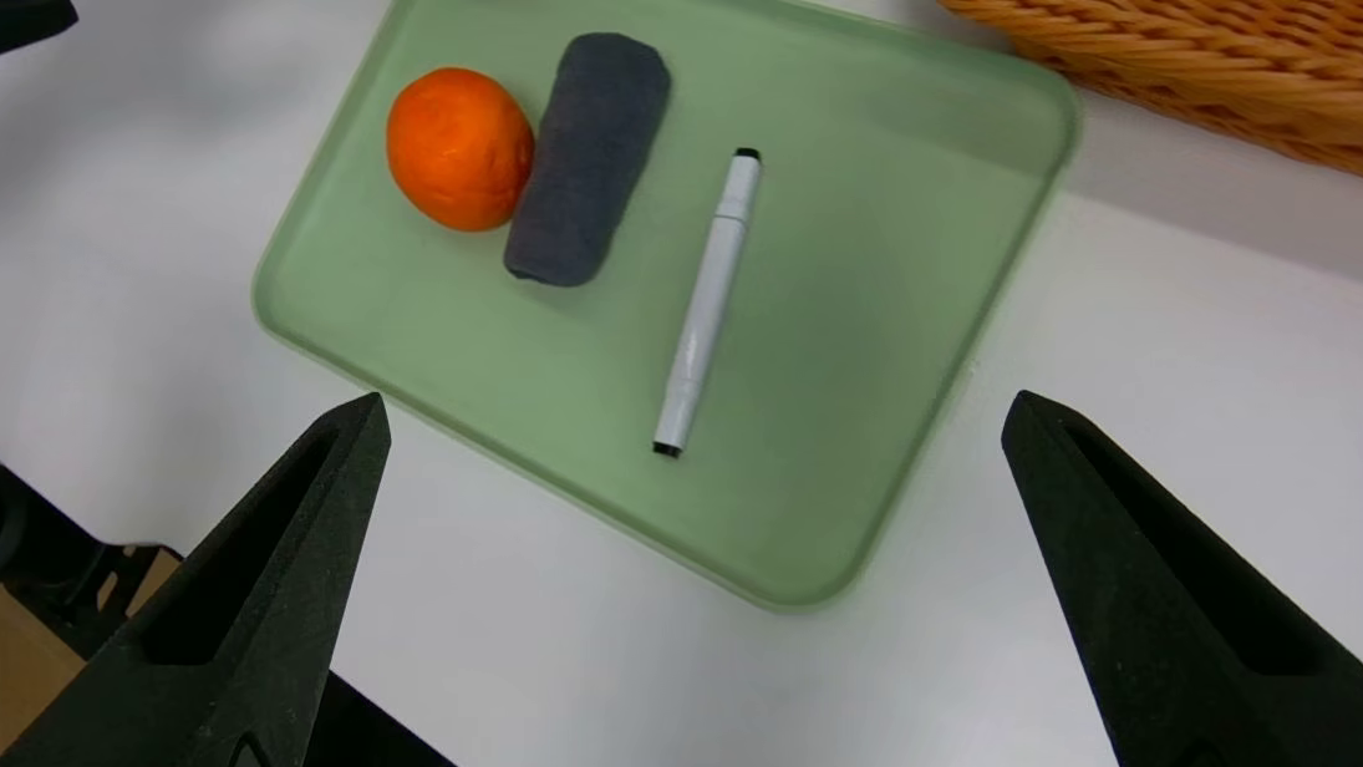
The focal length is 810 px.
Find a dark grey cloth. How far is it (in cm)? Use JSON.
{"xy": [614, 82], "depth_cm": 37.7}
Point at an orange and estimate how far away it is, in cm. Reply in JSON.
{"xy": [459, 138], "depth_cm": 37.3}
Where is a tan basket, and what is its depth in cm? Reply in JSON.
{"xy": [1283, 72], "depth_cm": 25.4}
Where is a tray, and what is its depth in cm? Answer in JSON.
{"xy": [908, 128], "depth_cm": 37.5}
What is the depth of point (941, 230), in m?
0.363
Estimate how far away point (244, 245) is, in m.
0.498
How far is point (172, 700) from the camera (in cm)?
6.9
